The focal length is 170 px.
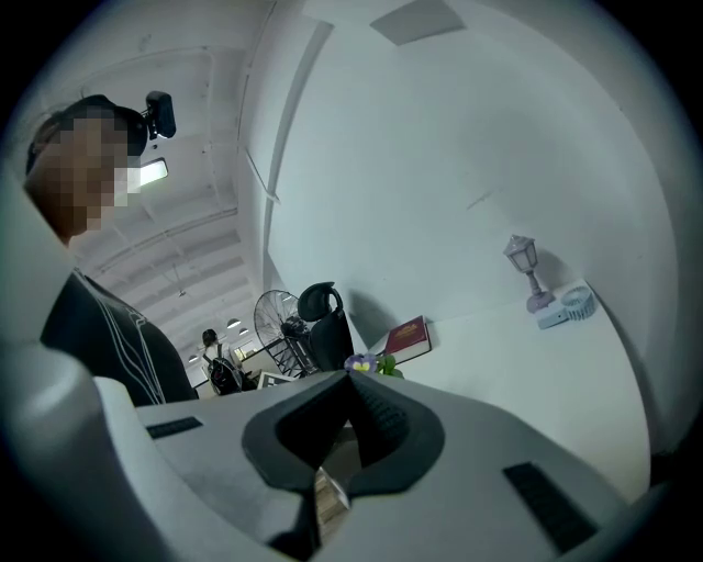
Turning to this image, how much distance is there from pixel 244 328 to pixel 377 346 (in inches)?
245.29

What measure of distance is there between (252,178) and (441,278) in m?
1.867

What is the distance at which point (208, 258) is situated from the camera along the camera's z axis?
9.744ft

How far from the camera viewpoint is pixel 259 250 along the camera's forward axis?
209.4 cm

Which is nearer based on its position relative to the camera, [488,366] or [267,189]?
[488,366]

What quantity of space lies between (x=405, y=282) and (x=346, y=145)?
61.2 cm

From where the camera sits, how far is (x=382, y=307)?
2.615 ft

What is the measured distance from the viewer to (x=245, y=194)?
1.740 meters

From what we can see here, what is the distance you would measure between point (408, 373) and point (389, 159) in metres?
0.663

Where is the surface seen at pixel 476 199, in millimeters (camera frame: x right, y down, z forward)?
(324, -218, 348)

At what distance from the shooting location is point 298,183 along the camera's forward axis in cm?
91.8

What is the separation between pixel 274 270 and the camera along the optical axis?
8.413 feet

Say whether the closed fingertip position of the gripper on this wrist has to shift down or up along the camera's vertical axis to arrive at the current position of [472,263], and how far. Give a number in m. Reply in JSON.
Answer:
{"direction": "up", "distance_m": 0.107}

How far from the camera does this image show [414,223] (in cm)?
51.5

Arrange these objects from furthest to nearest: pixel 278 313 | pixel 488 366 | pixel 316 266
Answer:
pixel 278 313
pixel 316 266
pixel 488 366

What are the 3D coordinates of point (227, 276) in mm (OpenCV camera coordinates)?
(-3179, -160, 3675)

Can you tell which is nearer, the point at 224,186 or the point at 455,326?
the point at 455,326

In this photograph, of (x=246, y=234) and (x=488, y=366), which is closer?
(x=488, y=366)

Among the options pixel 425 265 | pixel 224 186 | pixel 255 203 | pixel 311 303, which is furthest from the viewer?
pixel 224 186

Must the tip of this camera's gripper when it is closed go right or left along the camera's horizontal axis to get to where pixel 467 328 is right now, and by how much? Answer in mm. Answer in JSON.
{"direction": "right", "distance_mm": 343}

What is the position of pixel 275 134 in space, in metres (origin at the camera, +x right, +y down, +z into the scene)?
(-0.491, -0.944, 0.794)

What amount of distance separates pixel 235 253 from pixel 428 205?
4204 mm

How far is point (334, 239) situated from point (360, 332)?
594 millimetres

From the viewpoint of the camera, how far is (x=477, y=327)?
15.45 inches

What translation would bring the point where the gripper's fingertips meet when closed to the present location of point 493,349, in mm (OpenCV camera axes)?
(316, 94, 177)

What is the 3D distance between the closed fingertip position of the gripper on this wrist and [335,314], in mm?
671

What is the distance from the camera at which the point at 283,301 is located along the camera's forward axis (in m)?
1.376
